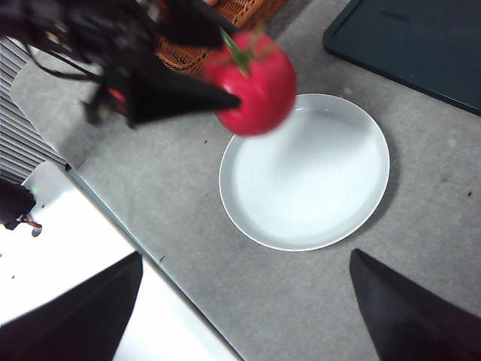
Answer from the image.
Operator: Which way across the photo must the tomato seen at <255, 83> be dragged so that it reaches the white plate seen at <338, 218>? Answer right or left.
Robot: Right
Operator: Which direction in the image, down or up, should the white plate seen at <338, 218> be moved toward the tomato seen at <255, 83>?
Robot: Up
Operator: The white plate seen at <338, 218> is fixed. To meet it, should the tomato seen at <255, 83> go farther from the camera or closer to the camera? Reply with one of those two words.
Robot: Farther
